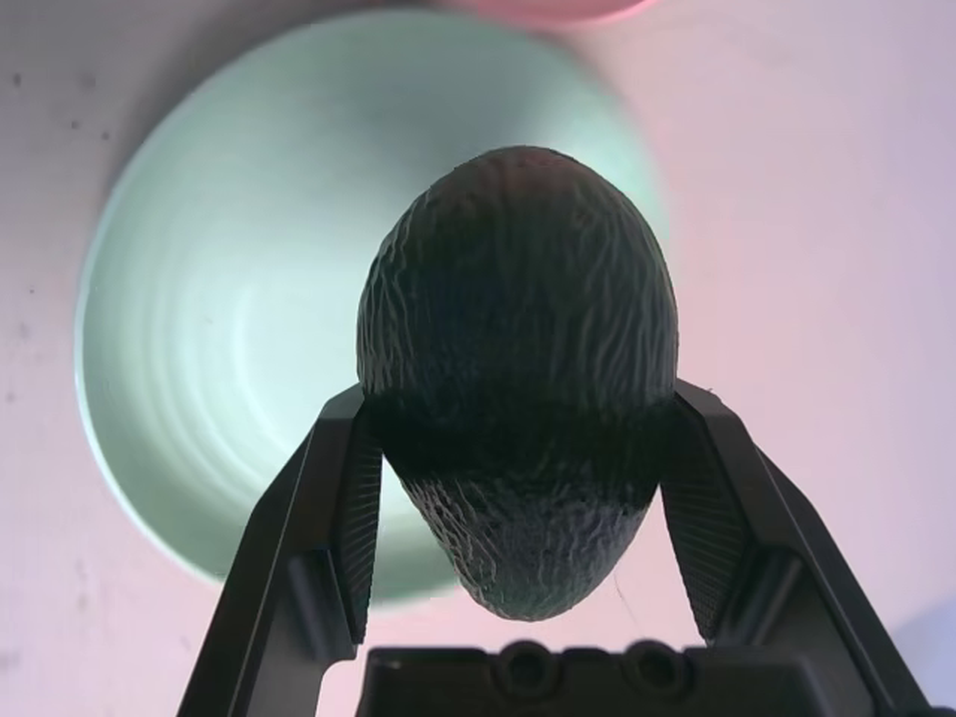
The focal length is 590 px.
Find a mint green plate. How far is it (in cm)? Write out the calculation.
Pixel: (226, 342)
Edges: (85, 429), (569, 55)
Size in pixels = √((569 − 85)² + (429 − 55)²) = 612 px
True size ≈ 17.3 cm
Depth = focal length × true size / size in pixels = 590 × 17.3 / 612 = 16.7 cm
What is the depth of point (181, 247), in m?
0.153
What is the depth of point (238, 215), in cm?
15.4
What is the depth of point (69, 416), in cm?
15.9
